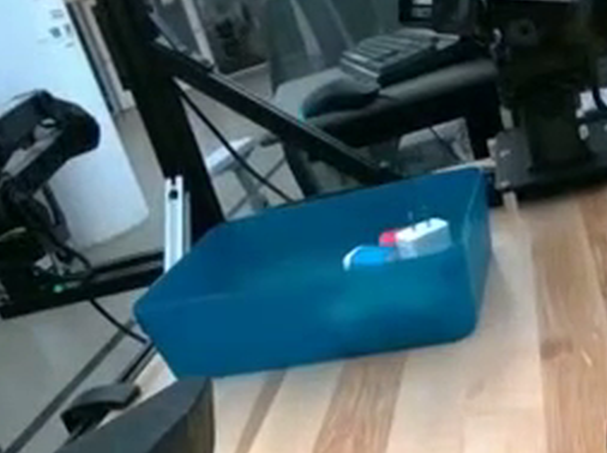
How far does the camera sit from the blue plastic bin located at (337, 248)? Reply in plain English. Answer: That's 70.1 centimetres.
